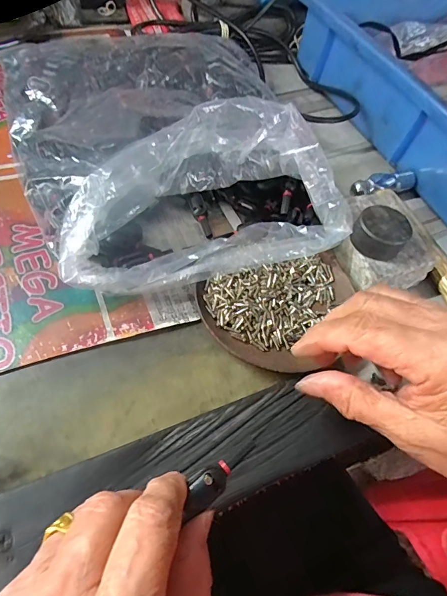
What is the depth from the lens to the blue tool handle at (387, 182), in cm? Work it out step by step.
Edge pixels: (351, 185), (416, 181)
Real size parallel to the image plane ≈ 6.2 cm
Size in pixels = √((416 - 351)² + (185 - 181)²) = 65 px
Focal length ≈ 400 px
Depth = focal length × real size / size in pixels = 400 × 6.2 / 65 = 38.2 cm
